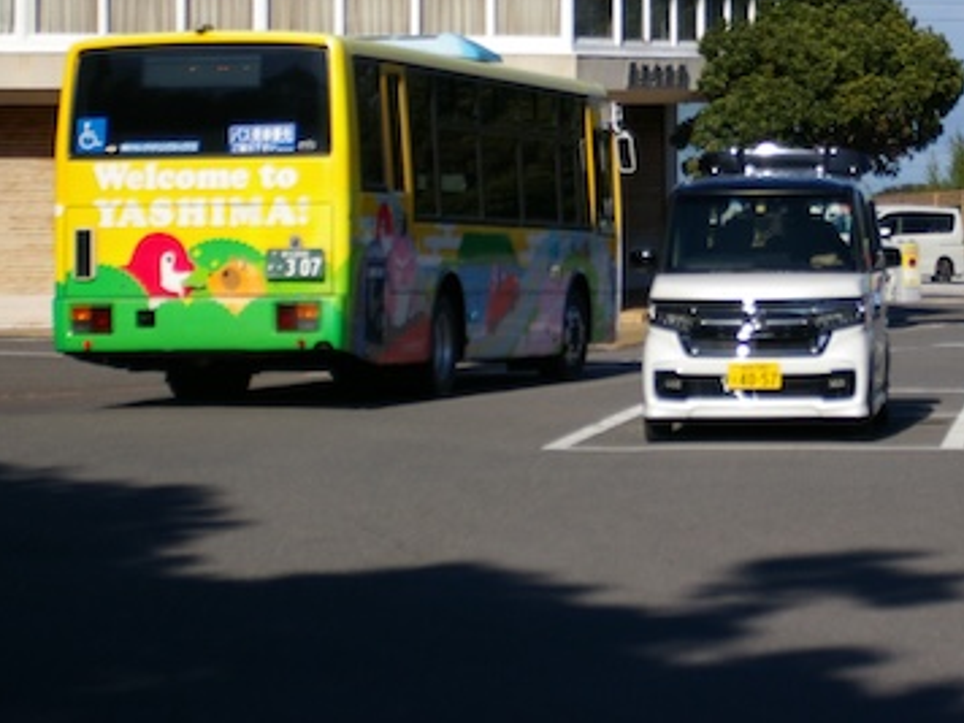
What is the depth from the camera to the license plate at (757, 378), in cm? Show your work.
Opposite edges: (725, 377), (782, 377)
Physical size across the view: about 36.0 cm
Size in pixels = 782 - 725 = 57 px
Focal length: about 4380 px
Depth = focal length * physical size / size in pixels = 4380 * 36.0 / 57 = 2766.3 cm
